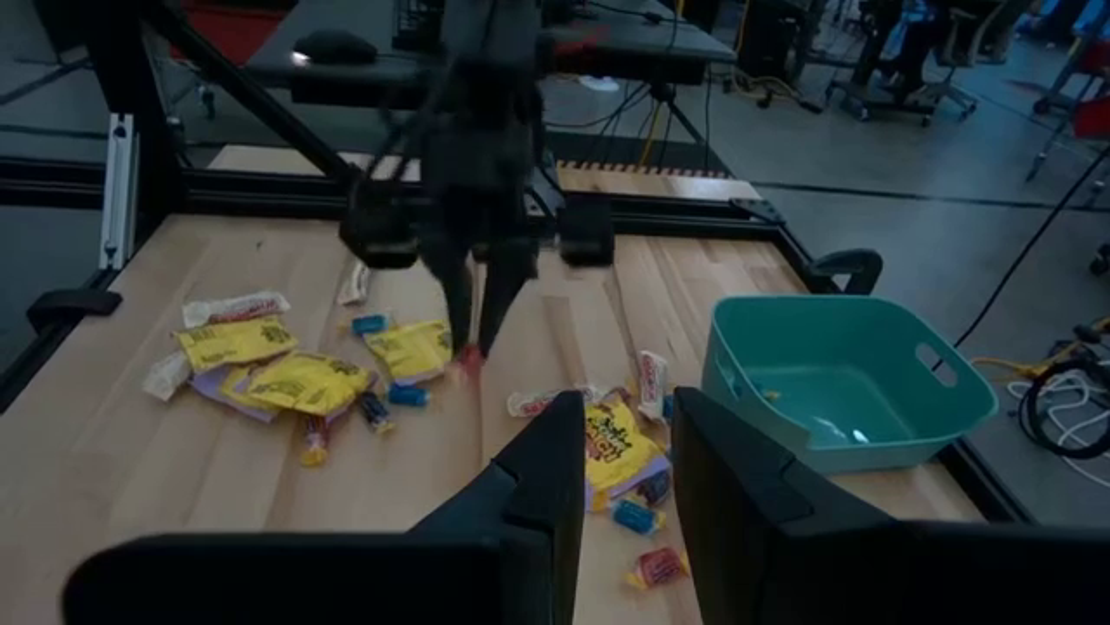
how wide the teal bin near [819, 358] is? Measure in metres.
Best guess: 0.220 metres.

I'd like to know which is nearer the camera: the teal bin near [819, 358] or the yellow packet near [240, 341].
The yellow packet is closest.

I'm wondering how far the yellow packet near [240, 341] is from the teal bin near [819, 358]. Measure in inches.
Roughly 20.3 inches.

